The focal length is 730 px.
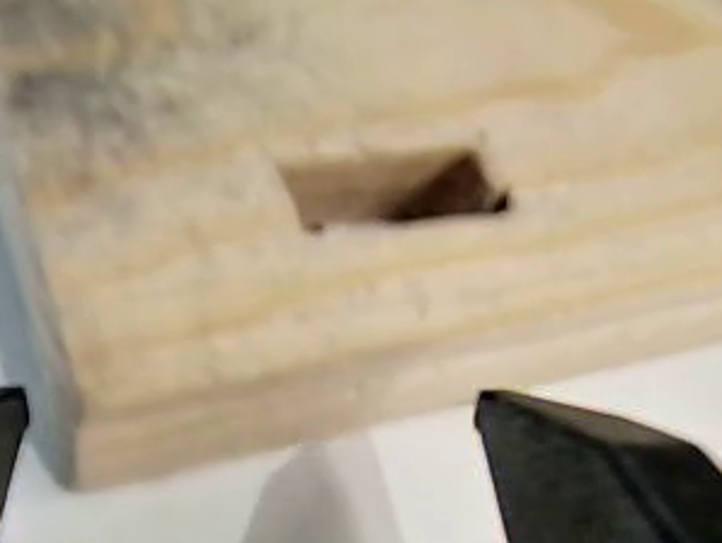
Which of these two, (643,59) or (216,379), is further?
(643,59)

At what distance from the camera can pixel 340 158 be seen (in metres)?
0.121

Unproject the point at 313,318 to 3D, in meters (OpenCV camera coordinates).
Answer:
(-0.006, 0.006, 0.101)

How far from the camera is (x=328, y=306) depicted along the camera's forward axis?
10.3 cm

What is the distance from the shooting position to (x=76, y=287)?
0.090m

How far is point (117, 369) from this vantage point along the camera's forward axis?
0.283ft

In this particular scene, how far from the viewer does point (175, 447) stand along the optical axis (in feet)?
0.329

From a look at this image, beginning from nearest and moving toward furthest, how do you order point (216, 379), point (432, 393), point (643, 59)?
point (216, 379) → point (432, 393) → point (643, 59)

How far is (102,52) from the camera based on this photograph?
115 millimetres

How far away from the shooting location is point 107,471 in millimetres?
98

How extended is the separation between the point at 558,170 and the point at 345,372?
5.8 centimetres

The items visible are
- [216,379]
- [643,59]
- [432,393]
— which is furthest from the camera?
[643,59]

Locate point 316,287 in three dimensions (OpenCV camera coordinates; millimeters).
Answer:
(-6, 2, 104)

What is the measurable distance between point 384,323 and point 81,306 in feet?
0.136

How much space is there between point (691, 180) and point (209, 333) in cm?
10.1

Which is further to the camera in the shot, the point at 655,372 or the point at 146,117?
the point at 655,372

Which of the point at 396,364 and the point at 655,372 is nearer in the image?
the point at 396,364

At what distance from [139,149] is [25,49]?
0.080 feet

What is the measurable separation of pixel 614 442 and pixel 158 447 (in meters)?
0.057

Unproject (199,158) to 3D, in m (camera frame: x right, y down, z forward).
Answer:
(-0.024, -0.017, 0.109)

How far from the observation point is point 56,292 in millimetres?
89

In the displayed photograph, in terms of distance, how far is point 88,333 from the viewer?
0.287 ft
